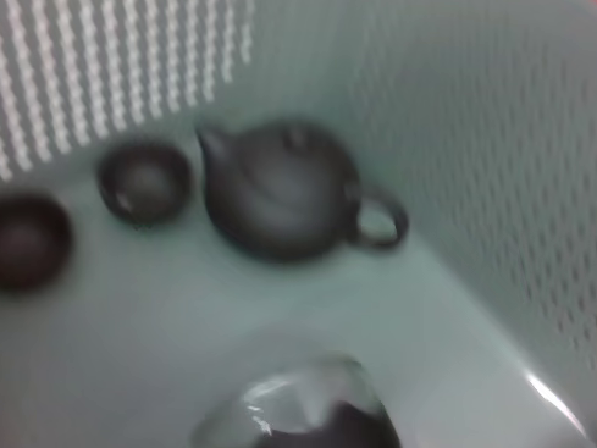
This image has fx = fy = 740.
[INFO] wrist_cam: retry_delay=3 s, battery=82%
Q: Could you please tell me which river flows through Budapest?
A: The Danube
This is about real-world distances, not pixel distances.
Q: Judging from the image, how far is point x=75, y=297 from point x=5, y=181?
A: 6.5 cm
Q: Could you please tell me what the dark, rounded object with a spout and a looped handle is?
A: It is a teapot.
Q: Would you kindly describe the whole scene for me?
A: The photo is a blurry view into a pale grey-green plastic bin with perforated sides. A dark teapot sits near the middle, with two small dark bowl-like cups to its left. A shiny, clear-looking object with a dark part is partly visible at the bottom edge.
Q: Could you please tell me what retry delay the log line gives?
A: The log line gives a retry delay of 3 s.
Q: How far apart, point to point, are the dark teapot located at x=281, y=191 and point x=360, y=328?
A: 8.0 cm
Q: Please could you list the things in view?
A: There is a dark teapot, two small dark cups or bowls, and a shiny, clear-looking object with a dark part, all in a pale perforated bin.
